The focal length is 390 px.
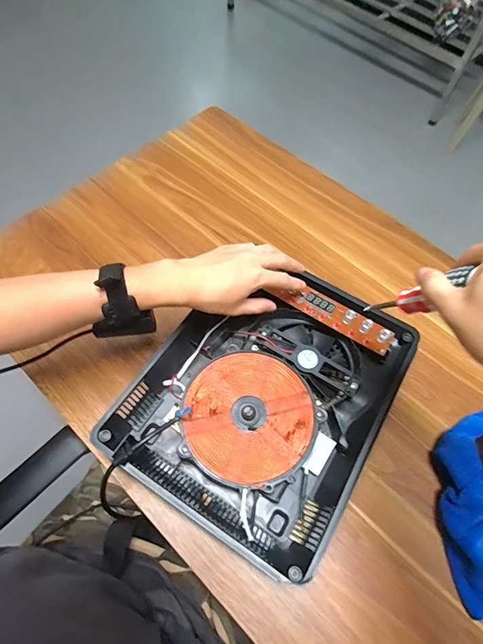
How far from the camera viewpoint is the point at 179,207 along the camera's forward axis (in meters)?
0.67

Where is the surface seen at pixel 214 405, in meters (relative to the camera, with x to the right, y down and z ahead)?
(-0.032, 0.098, 0.455)

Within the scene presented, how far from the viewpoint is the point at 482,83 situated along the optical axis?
1.84 metres

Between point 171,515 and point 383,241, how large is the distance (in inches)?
21.20

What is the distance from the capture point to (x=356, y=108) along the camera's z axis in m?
2.25

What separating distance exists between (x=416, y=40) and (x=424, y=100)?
0.29m

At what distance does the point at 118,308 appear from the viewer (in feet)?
1.37

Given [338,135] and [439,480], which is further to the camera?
[338,135]

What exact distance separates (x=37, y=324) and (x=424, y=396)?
1.580 ft

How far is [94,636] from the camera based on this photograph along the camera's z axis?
11.42 inches

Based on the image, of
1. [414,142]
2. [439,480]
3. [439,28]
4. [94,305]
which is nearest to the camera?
[94,305]

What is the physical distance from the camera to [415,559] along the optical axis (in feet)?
1.43

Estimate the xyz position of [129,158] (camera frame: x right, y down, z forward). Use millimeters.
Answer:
(-206, -301, 709)

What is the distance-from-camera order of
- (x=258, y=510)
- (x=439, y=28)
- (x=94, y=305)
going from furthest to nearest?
(x=439, y=28)
(x=258, y=510)
(x=94, y=305)

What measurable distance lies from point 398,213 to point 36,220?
2.14 metres

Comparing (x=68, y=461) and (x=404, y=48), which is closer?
(x=68, y=461)

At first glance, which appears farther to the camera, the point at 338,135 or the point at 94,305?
the point at 338,135

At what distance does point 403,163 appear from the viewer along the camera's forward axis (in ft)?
7.16

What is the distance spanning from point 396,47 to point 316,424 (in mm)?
2352

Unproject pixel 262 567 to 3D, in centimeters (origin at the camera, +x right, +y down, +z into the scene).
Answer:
(2.1, 23.8, 37.4)

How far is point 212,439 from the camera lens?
436 millimetres

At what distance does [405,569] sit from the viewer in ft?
1.42
